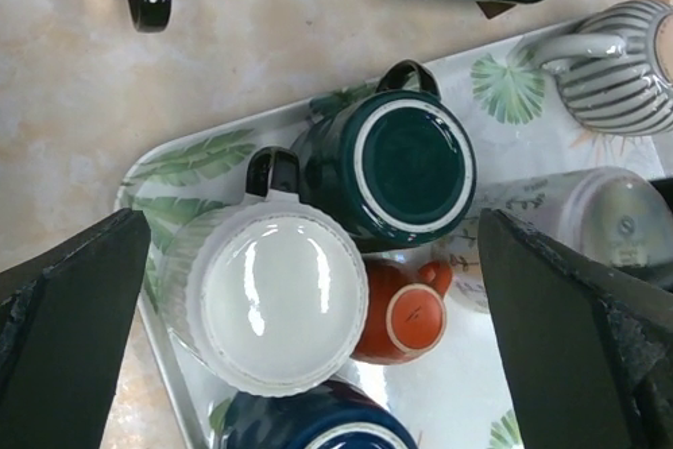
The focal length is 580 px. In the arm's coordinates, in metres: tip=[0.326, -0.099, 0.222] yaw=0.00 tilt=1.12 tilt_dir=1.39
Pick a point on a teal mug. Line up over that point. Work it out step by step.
Teal mug: at (386, 155)
Spot straight below the gripper: (218, 245)
Error right in the image ≈ 0.086 m
Error up in the image ≈ 0.047 m
Image right, in the arm's axes = (cos(yaw), sin(yaw)) = (cos(0.00), sin(0.00)) = (1.000, 0.000)
Image up, in the arm's axes = (-sin(yaw), cos(yaw)) = (0.000, 1.000)
Move = error right × image right + error up × image up = 0.086 × (1.000, 0.000) + 0.047 × (0.000, 1.000) = (0.086, 0.047) m
Target = tip + move = (0.326, -0.099) + (0.086, 0.047) = (0.412, -0.052) m
Distance to move = √(0.086² + 0.047²) = 0.098 m
Lined up to begin with (within 0.02 m)? 0.098 ≥ 0.02, so no
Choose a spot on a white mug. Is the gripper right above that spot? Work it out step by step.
White mug: at (263, 264)
Spot straight below the gripper: (218, 245)
Error right in the image ≈ 0.020 m
Error up in the image ≈ -0.008 m
Image right, in the arm's axes = (cos(yaw), sin(yaw)) = (cos(0.00), sin(0.00)) = (1.000, 0.000)
Image up, in the arm's axes = (-sin(yaw), cos(yaw)) = (0.000, 1.000)
Move = error right × image right + error up × image up = 0.020 × (1.000, 0.000) + (-0.008) × (0.000, 1.000) = (0.020, -0.008) m
Target = tip + move = (0.326, -0.099) + (0.020, -0.008) = (0.346, -0.107) m
Distance to move = √(0.020² + (-0.008)²) = 0.022 m
Lined up (within 0.02 m)? 0.022 ≥ 0.02, so no
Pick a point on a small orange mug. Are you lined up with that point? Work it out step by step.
Small orange mug: at (406, 321)
Spot straight below the gripper: (218, 245)
Error right in the image ≈ 0.114 m
Error up in the image ≈ -0.036 m
Image right, in the arm's axes = (cos(yaw), sin(yaw)) = (cos(0.00), sin(0.00)) = (1.000, 0.000)
Image up, in the arm's axes = (-sin(yaw), cos(yaw)) = (0.000, 1.000)
Move = error right × image right + error up × image up = 0.114 × (1.000, 0.000) + (-0.036) × (0.000, 1.000) = (0.114, -0.036) m
Target = tip + move = (0.326, -0.099) + (0.114, -0.036) = (0.440, -0.135) m
Distance to move = √(0.114² + (-0.036)²) = 0.120 m
Lined up (within 0.02 m)? 0.120 ≥ 0.02, so no
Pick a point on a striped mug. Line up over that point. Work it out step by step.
Striped mug: at (627, 65)
Spot straight below the gripper: (218, 245)
Error right in the image ≈ 0.288 m
Error up in the image ≈ 0.132 m
Image right, in the arm's axes = (cos(yaw), sin(yaw)) = (cos(0.00), sin(0.00)) = (1.000, 0.000)
Image up, in the arm's axes = (-sin(yaw), cos(yaw)) = (0.000, 1.000)
Move = error right × image right + error up × image up = 0.288 × (1.000, 0.000) + 0.132 × (0.000, 1.000) = (0.288, 0.132) m
Target = tip + move = (0.326, -0.099) + (0.288, 0.132) = (0.614, 0.033) m
Distance to move = √(0.288² + 0.132²) = 0.317 m
Lined up to begin with (within 0.02 m)? 0.317 ≥ 0.02, so no
